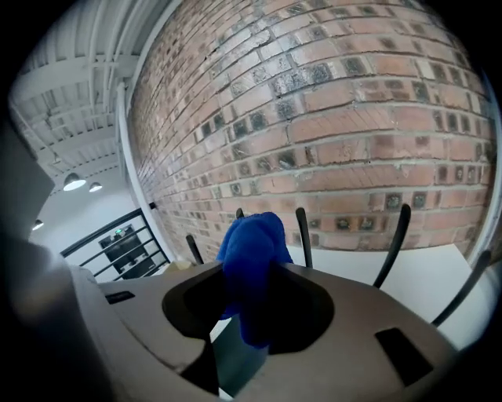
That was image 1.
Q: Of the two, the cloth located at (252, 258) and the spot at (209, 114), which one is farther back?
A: the spot at (209, 114)
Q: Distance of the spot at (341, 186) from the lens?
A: 239 mm
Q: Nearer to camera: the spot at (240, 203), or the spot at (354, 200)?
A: the spot at (354, 200)
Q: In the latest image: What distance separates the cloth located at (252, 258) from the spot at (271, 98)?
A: 345 mm
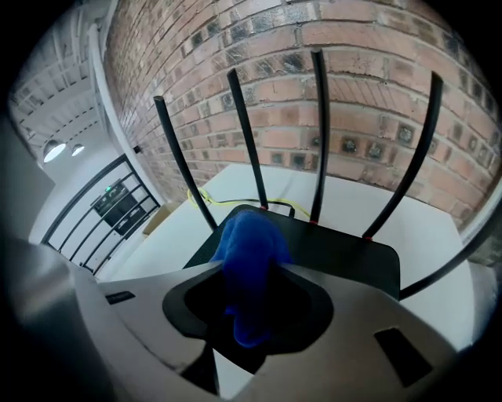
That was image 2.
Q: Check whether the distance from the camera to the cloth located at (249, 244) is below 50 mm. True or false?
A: false
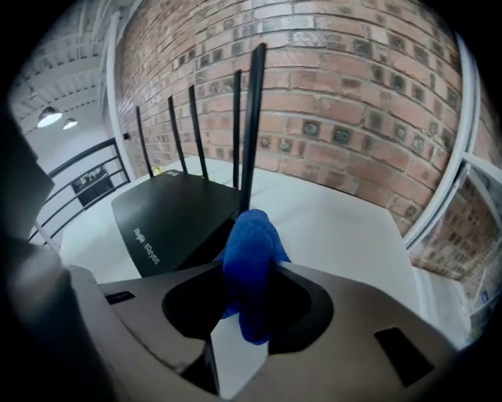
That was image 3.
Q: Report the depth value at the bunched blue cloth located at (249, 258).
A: 80 mm
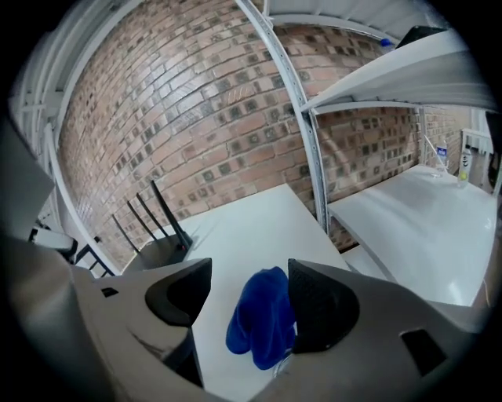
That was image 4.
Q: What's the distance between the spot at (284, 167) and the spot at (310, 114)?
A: 216 mm
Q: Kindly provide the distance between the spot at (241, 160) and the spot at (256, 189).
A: 134 mm
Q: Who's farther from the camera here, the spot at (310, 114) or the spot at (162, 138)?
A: the spot at (162, 138)
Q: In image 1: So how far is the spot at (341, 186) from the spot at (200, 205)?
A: 609 mm
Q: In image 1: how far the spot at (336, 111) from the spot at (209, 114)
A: 394 mm
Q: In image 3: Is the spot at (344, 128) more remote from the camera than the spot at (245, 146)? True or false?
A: true
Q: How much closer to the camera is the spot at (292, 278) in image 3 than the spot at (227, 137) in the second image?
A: 318 mm
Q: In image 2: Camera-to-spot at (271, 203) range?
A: 249 mm
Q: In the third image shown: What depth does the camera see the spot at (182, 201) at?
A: 173 mm
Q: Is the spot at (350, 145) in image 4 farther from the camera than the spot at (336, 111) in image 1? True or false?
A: true
